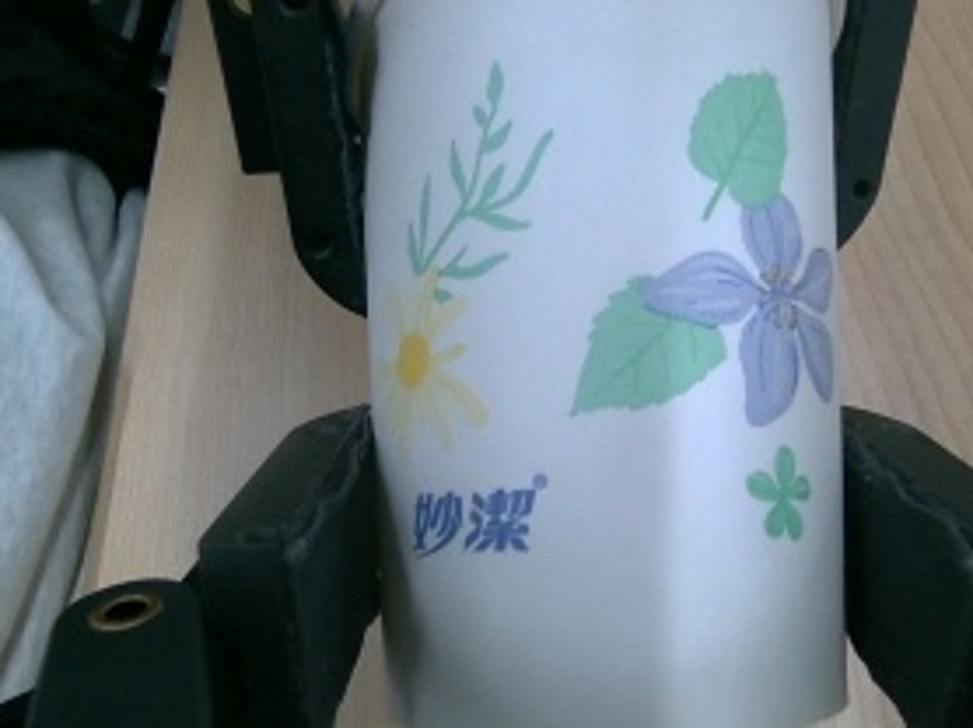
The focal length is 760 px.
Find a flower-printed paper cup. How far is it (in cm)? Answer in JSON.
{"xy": [600, 190], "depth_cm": 6.6}
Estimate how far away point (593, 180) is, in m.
0.066
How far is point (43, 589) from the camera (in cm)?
17.7
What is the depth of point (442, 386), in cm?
7.2
